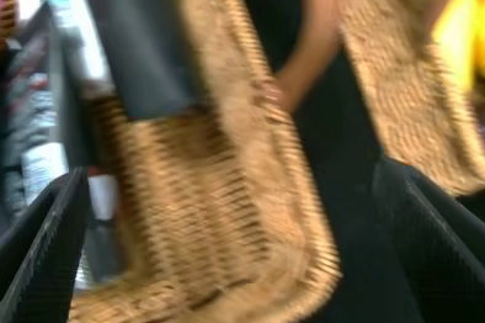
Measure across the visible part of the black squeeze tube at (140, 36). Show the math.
Real size: about 3.7 cm
Endpoints: (105, 48), (181, 23)
Size in pixels = sqrt((181 - 105)^2 + (48 - 23)^2) = 80 px
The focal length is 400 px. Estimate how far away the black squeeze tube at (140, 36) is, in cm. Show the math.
Distance = focal length * real size / size in pixels = 400 * 3.7 / 80 = 18.5 cm
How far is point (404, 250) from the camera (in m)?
0.107
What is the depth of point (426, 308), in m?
0.097
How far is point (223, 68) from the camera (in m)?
0.209
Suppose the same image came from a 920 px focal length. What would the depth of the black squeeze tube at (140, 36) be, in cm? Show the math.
Distance = focal length * real size / size in pixels = 920 * 3.7 / 80 = 42.5 cm
